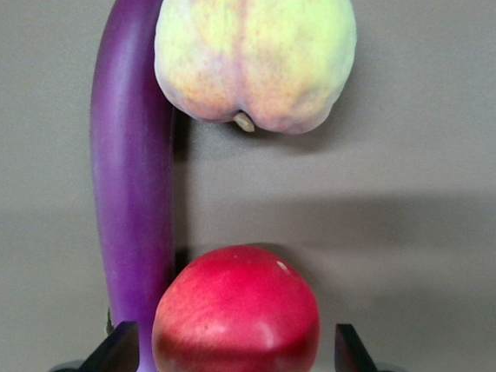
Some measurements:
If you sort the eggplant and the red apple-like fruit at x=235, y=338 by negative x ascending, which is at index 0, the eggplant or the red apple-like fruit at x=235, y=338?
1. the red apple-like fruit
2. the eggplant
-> 1
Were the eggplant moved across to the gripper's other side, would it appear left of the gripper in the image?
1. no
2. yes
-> 1
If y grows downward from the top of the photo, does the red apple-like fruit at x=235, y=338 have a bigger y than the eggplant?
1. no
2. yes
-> 2
